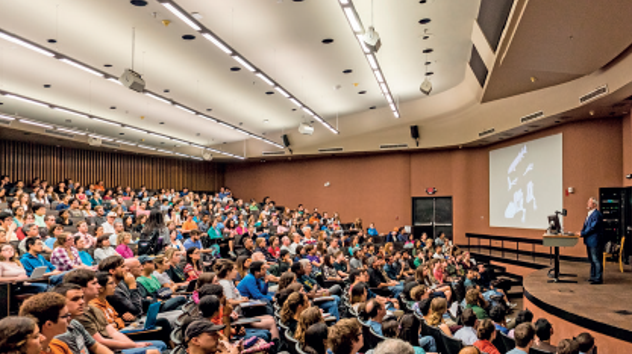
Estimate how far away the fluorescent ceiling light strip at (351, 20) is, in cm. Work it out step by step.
Endpoints: (347, 7), (359, 33)
True size ≈ 39.1 cm
Size in pixels = √((359 − 347)² + (33 − 7)²) = 29 px
Focal length ≈ 430 px
Depth = focal length × true size / size in pixels = 430 × 39.1 / 29 = 579.8 cm
